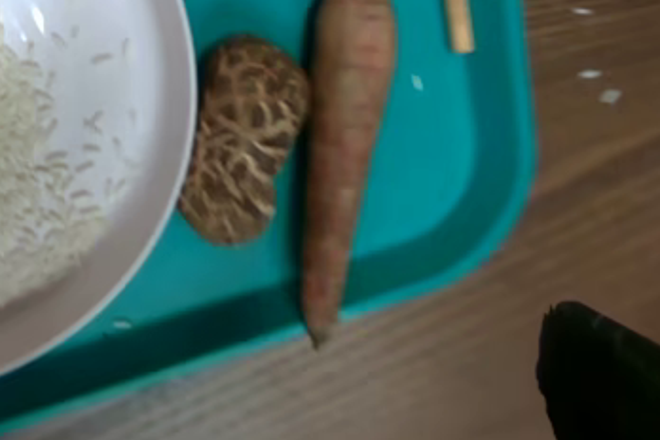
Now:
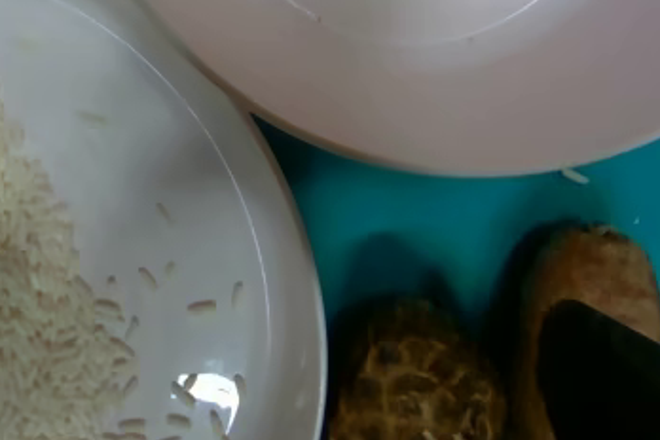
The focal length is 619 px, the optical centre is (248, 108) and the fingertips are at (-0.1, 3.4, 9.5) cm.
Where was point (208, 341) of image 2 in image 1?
[108, 86]
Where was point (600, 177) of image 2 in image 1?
out of view
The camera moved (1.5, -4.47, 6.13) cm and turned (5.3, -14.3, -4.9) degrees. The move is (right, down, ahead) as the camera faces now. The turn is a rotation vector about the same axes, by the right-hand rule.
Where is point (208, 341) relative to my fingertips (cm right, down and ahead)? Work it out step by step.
Same point in image 1: (108, 86)
Lens distortion: small
Corrected for the turn = (108, 86) rotated by (-5.3, 14.3, 4.9) degrees = (265, 138)
Parallax in y = 138 - 341 = -203 px
Pixels from centre = 138 - 108 = 30 px
Depth = (focal length * move down - pixels from centre * move ahead) / parallax = (619 * (-4.47) - 30 * 6.13) / (-203) = (-2766.93 - 183.9) / (-203) = -2950.83 / (-203) = 14.5 cm
Right of the camera = (x - centre x) * depth / focal length = (208 - 248) * 14.5 / 619 = -0.9 cm
Down from the camera = (y - centre y) * depth / focal length = (341 - 108) * 14.5 / 619 = 5.5 cm
Offset = (right, down, depth) - fingertips = (-0.9, 5.5, 14.5) - (-0.1, 3.4, 9.5) = (-0.8, 2.1, 5.0) cm
Between the fingers? no
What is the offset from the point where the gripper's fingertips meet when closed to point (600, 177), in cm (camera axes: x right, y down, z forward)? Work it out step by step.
Same point in image 1: out of view, so can't triangulate
Estimated depth ≈ 13.5 cm
Right of the camera = (x - centre x) * depth / focal length = (600 - 248) * 13.5 / 619 = 7.7 cm
Down from the camera = (y - centre y) * depth / focal length = (177 - 108) * 13.5 / 619 = 1.5 cm
Offset = (right, down, depth) - fingertips = (7.7, 1.5, 13.5) - (-0.1, 3.4, 9.5) = (7.8, -1.9, 4.0) cm
Between the fingers? no
